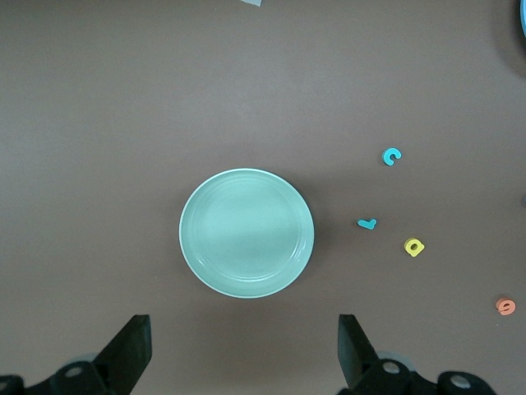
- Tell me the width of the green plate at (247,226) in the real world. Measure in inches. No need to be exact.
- 8 inches
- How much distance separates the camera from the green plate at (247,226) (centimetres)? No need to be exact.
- 49 centimetres
